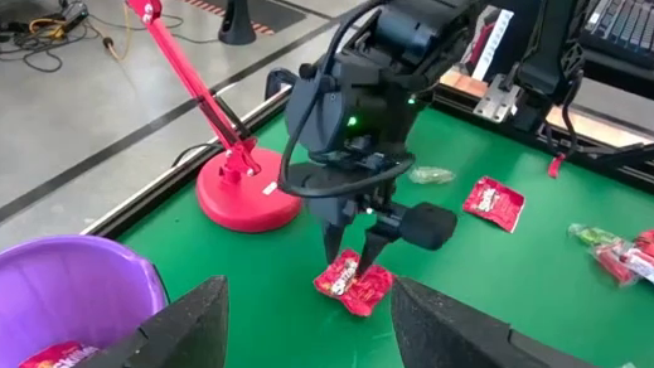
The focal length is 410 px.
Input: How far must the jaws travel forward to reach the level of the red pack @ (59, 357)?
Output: Still 19.0 cm.
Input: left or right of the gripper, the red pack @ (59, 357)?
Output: That's left.
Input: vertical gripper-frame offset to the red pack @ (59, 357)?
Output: It's 17.1 cm down.
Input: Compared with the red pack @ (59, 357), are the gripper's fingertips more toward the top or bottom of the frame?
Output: The gripper's fingertips are nearer the top of the frame than the red pack @ (59, 357).
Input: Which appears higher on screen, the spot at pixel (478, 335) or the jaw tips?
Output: The jaw tips are higher in the photo.
